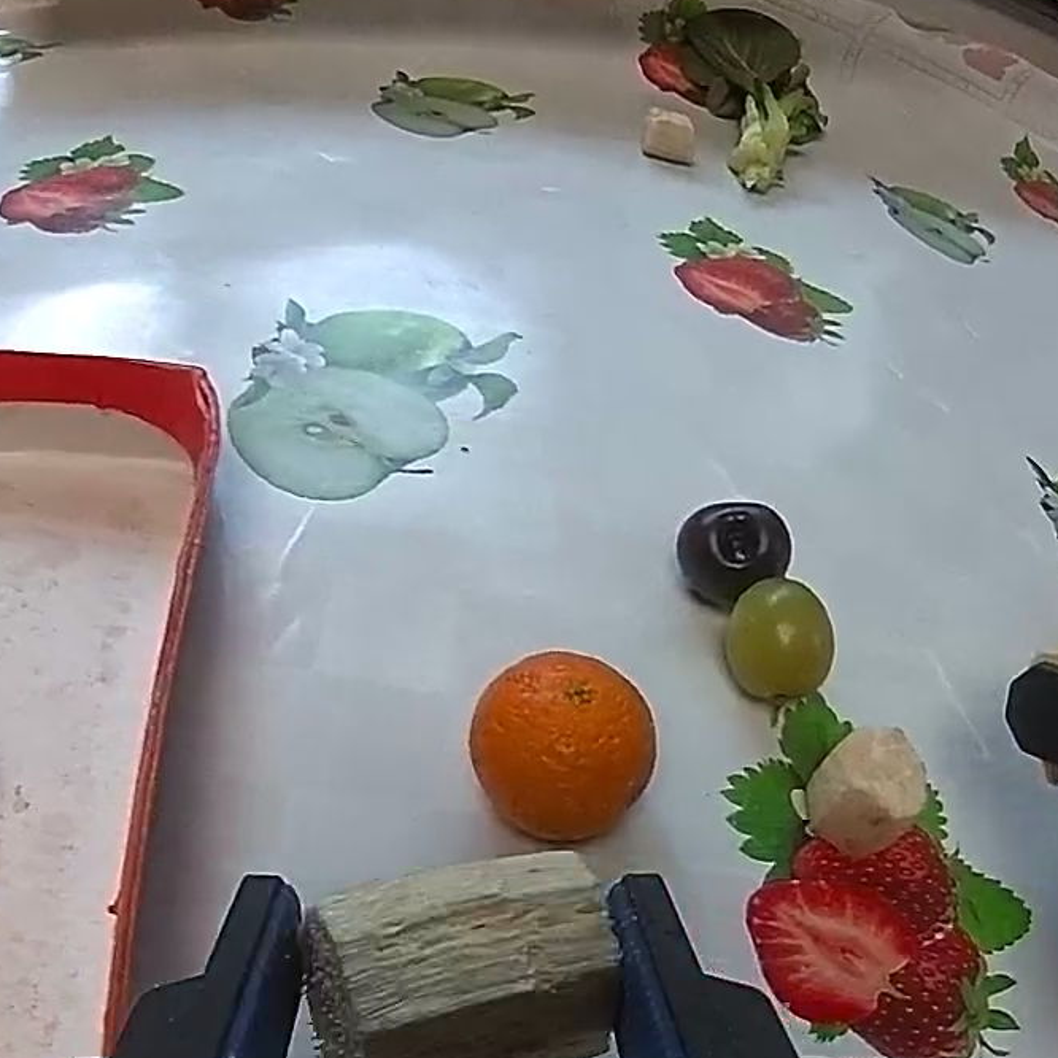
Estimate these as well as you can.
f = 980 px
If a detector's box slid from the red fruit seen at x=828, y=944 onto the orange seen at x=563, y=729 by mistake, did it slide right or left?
left

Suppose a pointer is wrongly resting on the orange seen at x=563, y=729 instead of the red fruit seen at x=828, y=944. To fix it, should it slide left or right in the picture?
right

